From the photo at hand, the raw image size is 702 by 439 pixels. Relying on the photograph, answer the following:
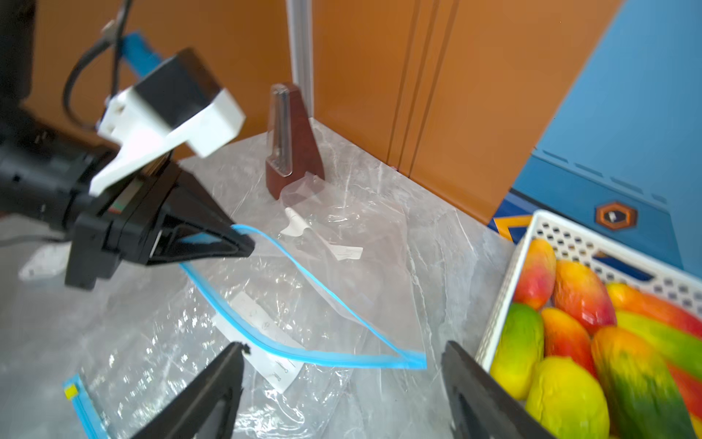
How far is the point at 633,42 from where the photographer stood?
292 millimetres

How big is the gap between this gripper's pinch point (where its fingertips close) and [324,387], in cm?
24.4

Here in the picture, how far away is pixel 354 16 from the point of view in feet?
1.787

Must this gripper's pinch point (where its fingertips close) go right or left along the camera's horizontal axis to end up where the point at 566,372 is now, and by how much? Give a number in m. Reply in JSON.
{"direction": "right", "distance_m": 0.219}

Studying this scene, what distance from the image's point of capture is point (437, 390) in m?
0.296

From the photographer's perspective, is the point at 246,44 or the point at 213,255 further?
the point at 246,44

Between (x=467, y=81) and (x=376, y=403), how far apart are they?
19.20 inches

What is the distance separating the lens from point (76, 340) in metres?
0.315

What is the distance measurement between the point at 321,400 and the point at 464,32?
0.548m

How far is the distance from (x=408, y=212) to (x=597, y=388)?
338 millimetres

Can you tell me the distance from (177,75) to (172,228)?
0.335ft

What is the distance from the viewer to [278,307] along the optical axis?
0.357 metres

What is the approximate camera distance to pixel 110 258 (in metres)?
0.158

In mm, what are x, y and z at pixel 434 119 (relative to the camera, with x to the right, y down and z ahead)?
(189, -185, 513)

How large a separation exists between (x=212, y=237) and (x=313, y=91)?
0.662m

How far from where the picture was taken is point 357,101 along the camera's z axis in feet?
2.106

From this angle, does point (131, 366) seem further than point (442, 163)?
No

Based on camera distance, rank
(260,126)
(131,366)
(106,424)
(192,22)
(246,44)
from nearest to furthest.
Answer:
(106,424), (131,366), (192,22), (246,44), (260,126)

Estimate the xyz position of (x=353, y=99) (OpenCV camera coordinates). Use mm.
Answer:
(24, -286, 654)

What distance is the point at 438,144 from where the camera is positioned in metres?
0.530

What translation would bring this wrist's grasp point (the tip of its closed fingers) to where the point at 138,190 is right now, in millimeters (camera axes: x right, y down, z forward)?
(-138, -66, 69)

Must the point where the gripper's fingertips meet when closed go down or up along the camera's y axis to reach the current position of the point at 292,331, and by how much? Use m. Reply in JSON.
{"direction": "down", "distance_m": 0.098}

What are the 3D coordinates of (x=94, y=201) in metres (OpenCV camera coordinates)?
(-0.147, -0.007, 0.144)

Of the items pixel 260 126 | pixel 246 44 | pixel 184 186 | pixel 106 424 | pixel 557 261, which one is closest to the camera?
pixel 184 186

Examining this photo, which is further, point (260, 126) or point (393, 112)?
point (260, 126)

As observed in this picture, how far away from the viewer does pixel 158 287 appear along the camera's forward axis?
14.51 inches

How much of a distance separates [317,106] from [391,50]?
31.9 cm
